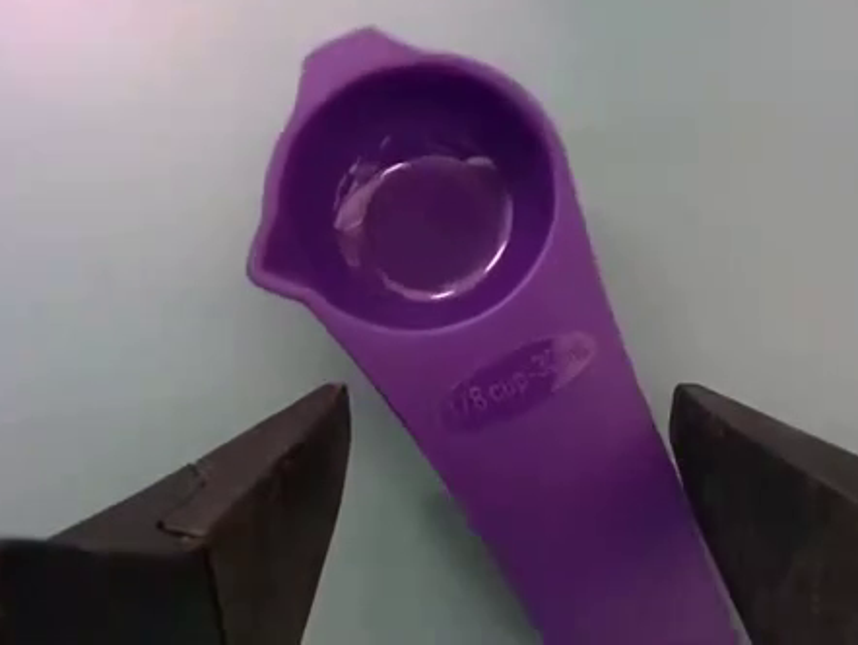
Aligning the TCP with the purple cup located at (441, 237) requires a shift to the left.
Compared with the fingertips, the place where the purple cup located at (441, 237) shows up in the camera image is higher.
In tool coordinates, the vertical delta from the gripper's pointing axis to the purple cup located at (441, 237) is 3 centimetres up.
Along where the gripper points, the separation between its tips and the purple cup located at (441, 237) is 1 centimetre.
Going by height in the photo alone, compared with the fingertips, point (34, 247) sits higher.
